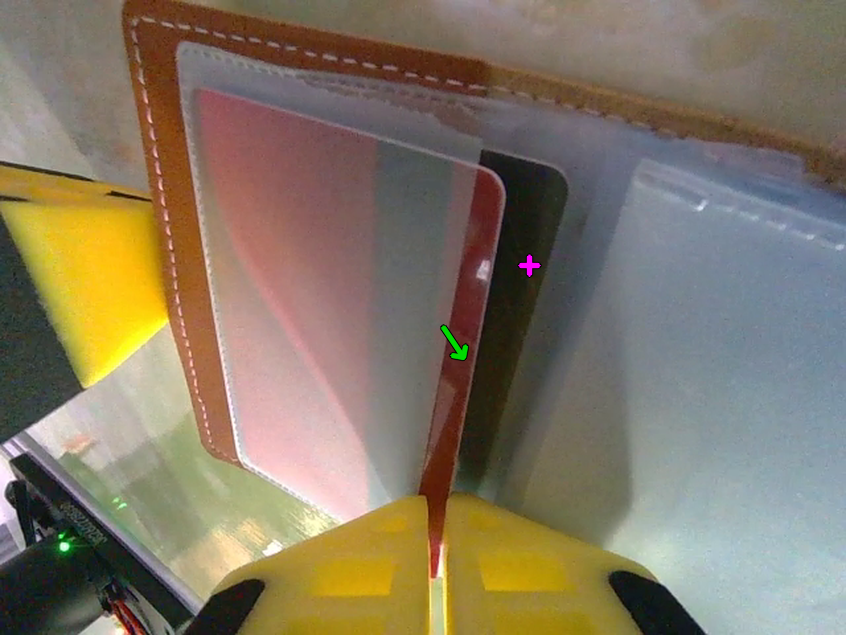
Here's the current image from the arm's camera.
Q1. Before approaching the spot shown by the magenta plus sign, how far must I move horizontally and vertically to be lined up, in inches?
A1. 0.5in right; 1.9in up

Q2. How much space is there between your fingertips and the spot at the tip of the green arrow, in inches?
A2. 1.3in

